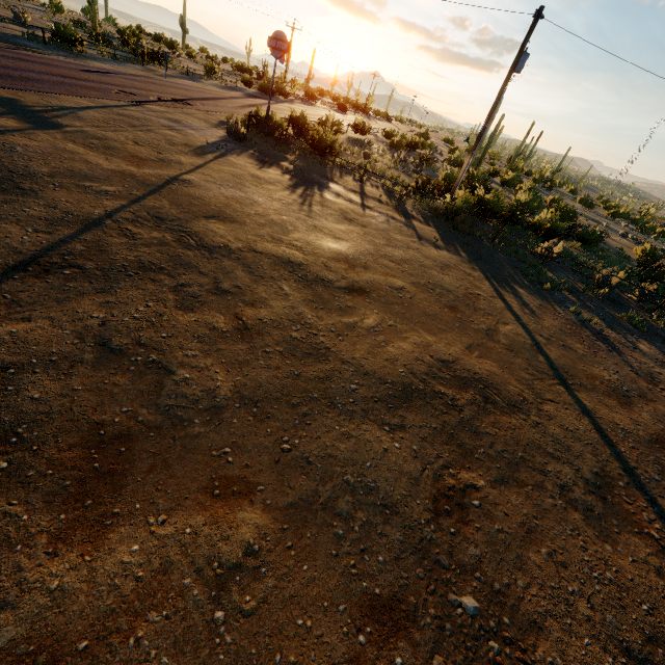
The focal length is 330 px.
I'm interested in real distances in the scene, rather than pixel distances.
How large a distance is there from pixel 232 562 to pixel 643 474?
7.03 meters

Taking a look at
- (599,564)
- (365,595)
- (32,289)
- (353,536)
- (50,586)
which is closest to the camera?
(50,586)

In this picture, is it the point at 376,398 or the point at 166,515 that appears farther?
the point at 376,398

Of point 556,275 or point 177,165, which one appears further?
point 556,275

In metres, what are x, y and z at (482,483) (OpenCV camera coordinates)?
(2.11, 2.12, 4.67)

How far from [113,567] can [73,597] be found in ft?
0.96

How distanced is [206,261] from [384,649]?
667 centimetres

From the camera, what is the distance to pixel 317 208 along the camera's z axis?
11.8 meters

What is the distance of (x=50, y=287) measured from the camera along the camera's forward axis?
514cm

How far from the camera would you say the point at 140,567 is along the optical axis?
289 cm

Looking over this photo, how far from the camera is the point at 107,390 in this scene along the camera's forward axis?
162 inches

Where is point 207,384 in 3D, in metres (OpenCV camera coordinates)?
(-1.72, 0.72, 4.58)

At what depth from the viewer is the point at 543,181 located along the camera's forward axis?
7238 centimetres

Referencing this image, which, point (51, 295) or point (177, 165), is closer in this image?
point (51, 295)

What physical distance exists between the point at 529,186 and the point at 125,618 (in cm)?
4288

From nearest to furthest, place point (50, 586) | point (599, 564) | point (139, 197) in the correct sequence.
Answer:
point (50, 586) → point (599, 564) → point (139, 197)

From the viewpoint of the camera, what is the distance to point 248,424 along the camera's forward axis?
14.2 feet

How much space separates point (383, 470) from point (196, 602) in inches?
95.2

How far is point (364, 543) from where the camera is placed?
11.8ft

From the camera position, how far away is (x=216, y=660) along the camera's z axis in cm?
261

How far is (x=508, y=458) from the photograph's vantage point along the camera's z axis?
520 cm

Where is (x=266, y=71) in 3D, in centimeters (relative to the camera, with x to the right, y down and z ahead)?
(-1316, -5212, 6631)

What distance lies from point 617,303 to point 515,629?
633 inches
